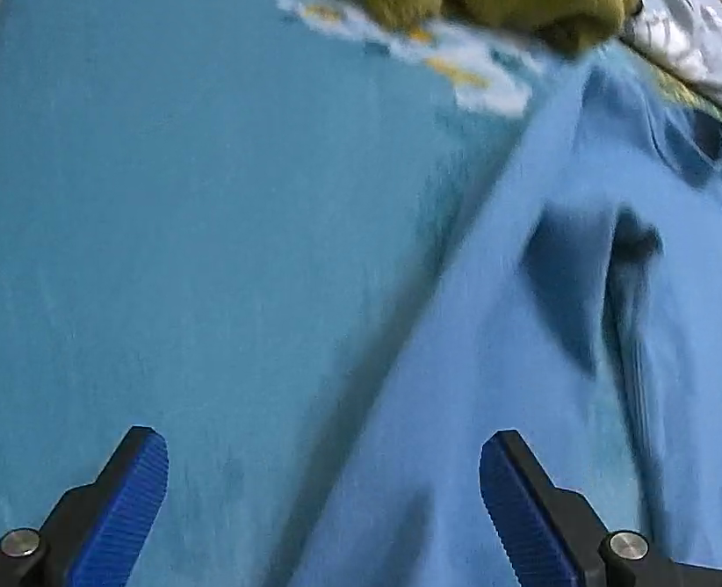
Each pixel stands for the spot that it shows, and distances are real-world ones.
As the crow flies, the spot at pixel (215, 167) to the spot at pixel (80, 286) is 7 cm.
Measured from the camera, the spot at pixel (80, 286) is 15 cm away.
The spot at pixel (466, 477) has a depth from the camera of 17 cm.
